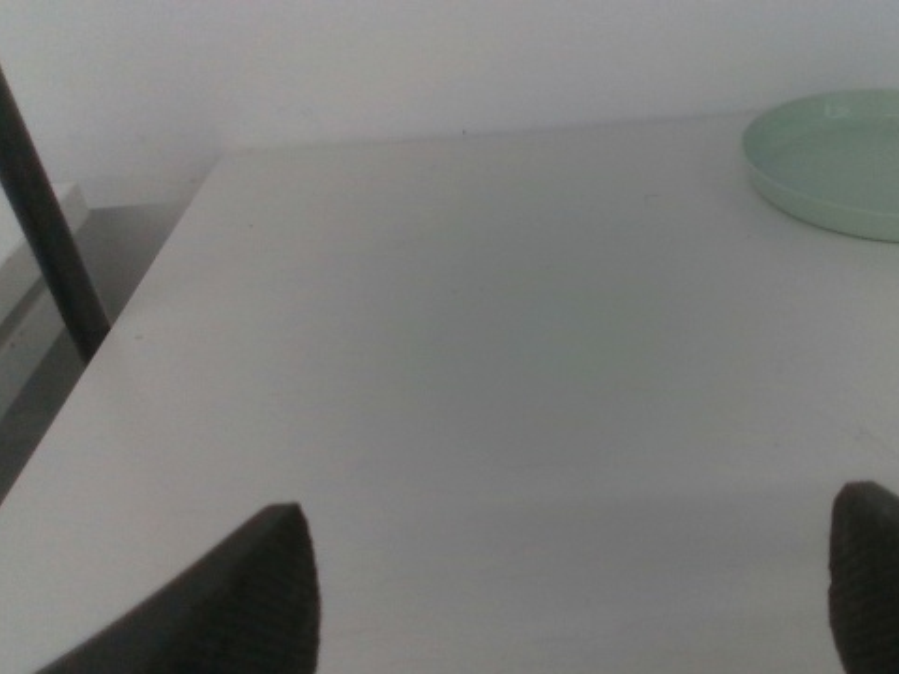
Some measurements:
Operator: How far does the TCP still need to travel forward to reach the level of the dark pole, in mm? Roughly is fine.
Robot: 271
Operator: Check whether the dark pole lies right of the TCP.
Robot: no
